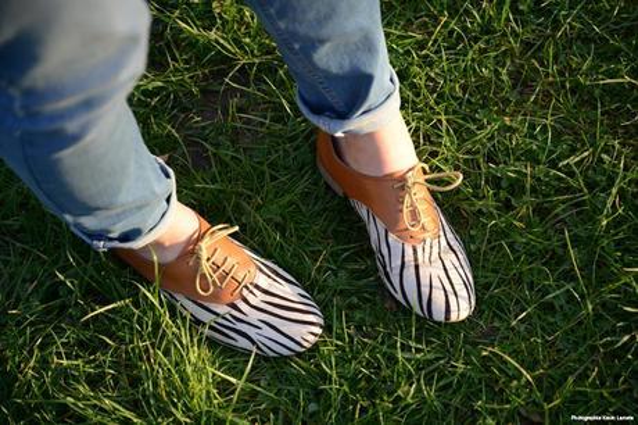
Prompt: distance camera the zebra print shoe at pixel (235, 295)
Measure in m.
Response: about 1.44 m

Prompt: What is the length of the zebra print shoe at pixel (235, 295) at its widest or tallest, whichever is longer? Measure in m.
Response: about 0.27 m

